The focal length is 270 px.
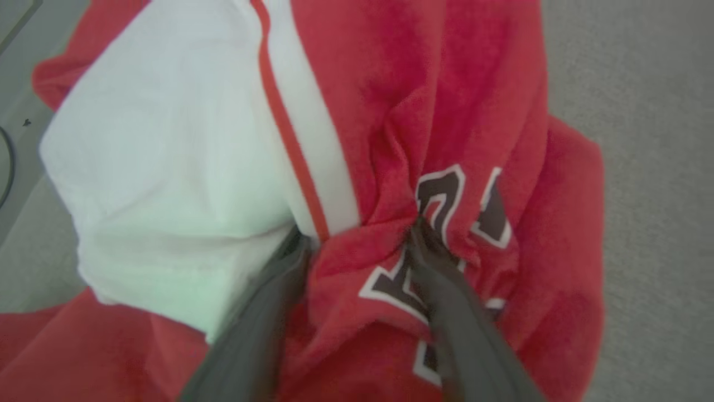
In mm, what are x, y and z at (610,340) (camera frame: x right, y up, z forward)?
(100, -51, 102)

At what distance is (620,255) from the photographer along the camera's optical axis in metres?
0.106

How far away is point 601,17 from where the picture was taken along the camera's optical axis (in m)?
0.126

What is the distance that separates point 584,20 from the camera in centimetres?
12.5

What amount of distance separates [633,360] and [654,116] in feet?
0.354

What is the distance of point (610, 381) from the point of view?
100 mm

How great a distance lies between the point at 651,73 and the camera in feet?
0.399

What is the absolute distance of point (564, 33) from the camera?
0.401ft

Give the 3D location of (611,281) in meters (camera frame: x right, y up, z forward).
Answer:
(0.102, -0.028, 0.104)

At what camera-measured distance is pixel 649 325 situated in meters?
0.103

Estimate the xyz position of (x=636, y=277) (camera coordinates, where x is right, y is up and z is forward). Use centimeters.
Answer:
(11.4, -2.7, 10.5)

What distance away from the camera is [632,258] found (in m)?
0.106

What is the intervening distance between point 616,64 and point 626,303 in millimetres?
109

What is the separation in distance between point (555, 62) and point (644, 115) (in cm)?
4.8

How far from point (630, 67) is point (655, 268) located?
0.309 feet

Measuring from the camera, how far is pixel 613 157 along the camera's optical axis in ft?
0.368

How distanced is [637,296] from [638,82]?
9.9cm
